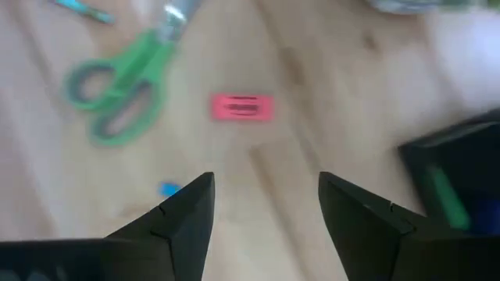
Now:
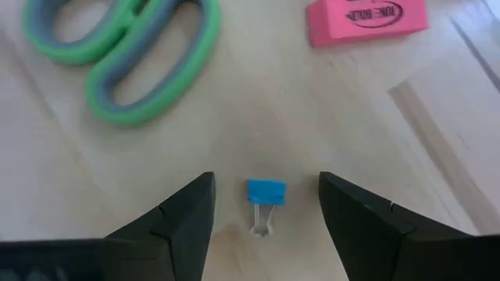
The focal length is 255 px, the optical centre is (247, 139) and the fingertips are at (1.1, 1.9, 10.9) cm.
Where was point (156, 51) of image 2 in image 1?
[129, 107]
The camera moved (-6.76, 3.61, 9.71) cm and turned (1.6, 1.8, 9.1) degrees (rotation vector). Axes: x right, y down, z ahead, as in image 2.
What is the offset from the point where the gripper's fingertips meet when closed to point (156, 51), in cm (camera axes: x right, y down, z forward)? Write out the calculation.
In image 1: (129, 107)
Lens distortion: small
With the camera's turn undone = (129, 107) rotated by (-1.6, -1.8, -9.1) degrees = (116, 134)
Shift in y = 134 − 51 = 83 px
Pixels from centre = 134 − 139 = -5 px
Depth = (focal length × move down − pixels from centre × move ahead) / shift = (255 × 3.61 − (-5) × 9.71) / 83 = (920.55 − (-48.55)) / 83 = 969.1 / 83 = 11.7 cm
Right of the camera = (x − centre x) × depth / focal length = (156 − 247) × 11.7 / 255 = -4.2 cm
Down from the camera = (y − centre y) × depth / focal length = (51 − 139) × 11.7 / 255 = -4.0 cm
Offset = (right, down, depth) − fingertips = (-4.2, -4.0, 11.7) − (1.1, 1.9, 10.9) = (-5.3, -5.9, 0.8) cm
Would the fingertips close on that exact spot? no
